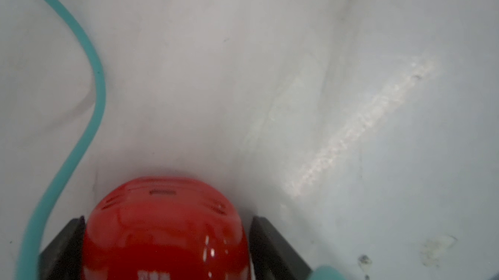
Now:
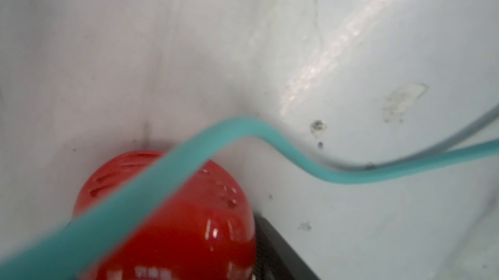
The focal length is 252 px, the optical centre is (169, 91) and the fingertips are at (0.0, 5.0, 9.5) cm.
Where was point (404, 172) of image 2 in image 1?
out of view
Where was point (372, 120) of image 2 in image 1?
[411, 262]
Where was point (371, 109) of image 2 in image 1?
[410, 251]
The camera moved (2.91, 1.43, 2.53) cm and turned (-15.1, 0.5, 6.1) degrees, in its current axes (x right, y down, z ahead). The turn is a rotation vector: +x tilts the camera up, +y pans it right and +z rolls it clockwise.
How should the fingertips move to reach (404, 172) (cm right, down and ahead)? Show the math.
Same point in image 1: out of view, so can't triangulate
Estimated depth ≈ 8.1 cm
Right of the camera ≈ 7.6 cm
Down from the camera ≈ 2.4 cm
Offset = (right, down, depth) − fingertips = (7.6, 2.4, 8.1) − (0.0, 5.0, 9.5) = (7.6, -2.6, -1.4) cm
Between the fingers? no
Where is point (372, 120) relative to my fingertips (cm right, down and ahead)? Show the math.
Same point in image 1: (411, 262)
Lens distortion: small, but non-square pixels can throw off triangulation
Estimated depth ≈ 7.8 cm
Right of the camera = (x − centre x) × depth / focal length = (372 − 169) × 7.8 / 252 = 6.3 cm
Down from the camera = (y − centre y) × depth / focal length = (120 − 91) × 7.8 / 252 = 0.9 cm
Offset = (right, down, depth) − fingertips = (6.3, 0.9, 7.8) − (0.0, 5.0, 9.5) = (6.3, -4.1, -1.7) cm
Between the fingers? no
